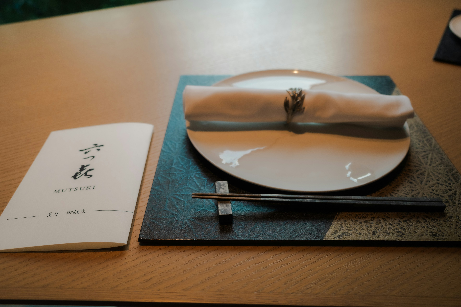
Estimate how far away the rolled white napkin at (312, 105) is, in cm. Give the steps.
Edges: (183, 102), (413, 111)
Real size: about 35.4 cm
Apparent size = sqrt((413 - 183)^2 + (111 - 102)^2) = 230 px
Focal length: about 270 px
Depth = focal length * real size / apparent size = 270 * 35.4 / 230 = 41.6 cm
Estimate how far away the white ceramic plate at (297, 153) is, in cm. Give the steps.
Edges: (187, 130), (409, 131)
Real size: about 32.2 cm
Apparent size = sqrt((409 - 187)^2 + (131 - 130)^2) = 222 px
Depth = focal length * real size / apparent size = 270 * 32.2 / 222 = 39.2 cm
